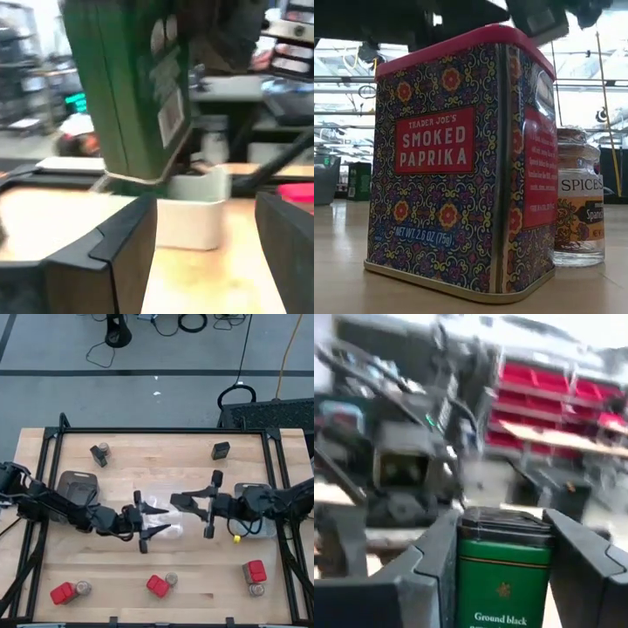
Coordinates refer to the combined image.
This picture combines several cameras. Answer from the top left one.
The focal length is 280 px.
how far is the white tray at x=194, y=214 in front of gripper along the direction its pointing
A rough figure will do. 23 centimeters
